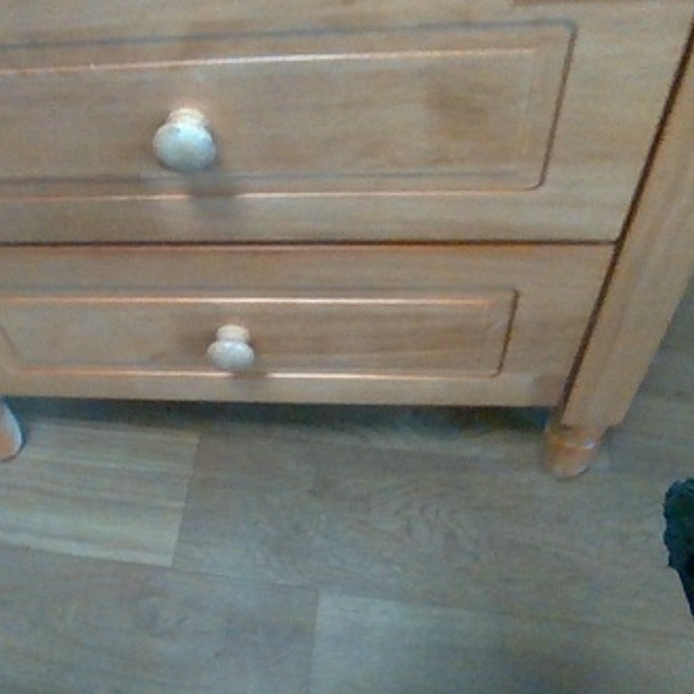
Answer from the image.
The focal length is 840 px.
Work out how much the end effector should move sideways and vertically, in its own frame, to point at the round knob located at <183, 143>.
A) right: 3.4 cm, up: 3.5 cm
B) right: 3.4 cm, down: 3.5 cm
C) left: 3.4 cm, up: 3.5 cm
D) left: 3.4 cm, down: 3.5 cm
D)
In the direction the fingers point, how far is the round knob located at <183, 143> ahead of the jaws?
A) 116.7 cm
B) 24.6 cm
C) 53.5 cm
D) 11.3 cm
B)
